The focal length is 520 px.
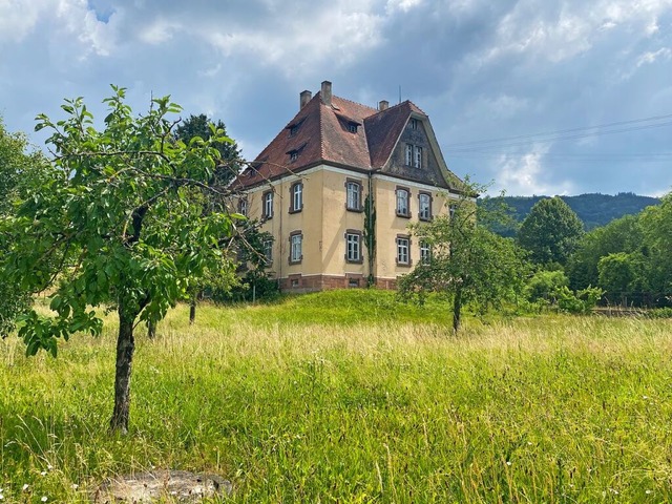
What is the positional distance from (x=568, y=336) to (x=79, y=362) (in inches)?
389

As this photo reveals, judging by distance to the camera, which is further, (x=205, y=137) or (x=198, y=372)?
(x=205, y=137)

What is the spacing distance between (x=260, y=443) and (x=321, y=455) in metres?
0.72

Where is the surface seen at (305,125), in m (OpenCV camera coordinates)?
(-2.12, -8.68, 35.50)

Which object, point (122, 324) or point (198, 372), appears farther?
point (198, 372)

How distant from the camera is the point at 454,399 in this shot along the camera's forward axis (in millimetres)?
6418

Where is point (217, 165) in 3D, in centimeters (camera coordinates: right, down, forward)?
(-129, -94, 563)

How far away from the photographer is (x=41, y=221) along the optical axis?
4457mm

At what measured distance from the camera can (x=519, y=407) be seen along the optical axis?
18.9ft

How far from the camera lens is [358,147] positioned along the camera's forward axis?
34781 millimetres

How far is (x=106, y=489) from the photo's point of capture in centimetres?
388

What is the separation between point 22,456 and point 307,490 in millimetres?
2521

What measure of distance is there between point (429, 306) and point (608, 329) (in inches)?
585

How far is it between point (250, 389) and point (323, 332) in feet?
20.9

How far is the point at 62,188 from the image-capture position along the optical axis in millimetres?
4773

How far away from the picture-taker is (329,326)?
1622 centimetres

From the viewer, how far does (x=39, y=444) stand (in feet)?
15.6

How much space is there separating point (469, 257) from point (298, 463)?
1311 centimetres

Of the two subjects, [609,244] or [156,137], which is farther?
[609,244]

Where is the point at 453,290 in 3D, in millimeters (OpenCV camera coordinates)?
(3802, 1245, 16812)

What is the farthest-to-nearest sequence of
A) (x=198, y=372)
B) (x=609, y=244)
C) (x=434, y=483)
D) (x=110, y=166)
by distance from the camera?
(x=609, y=244), (x=198, y=372), (x=110, y=166), (x=434, y=483)

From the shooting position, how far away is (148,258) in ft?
14.3

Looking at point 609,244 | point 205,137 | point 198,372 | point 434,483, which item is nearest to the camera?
point 434,483
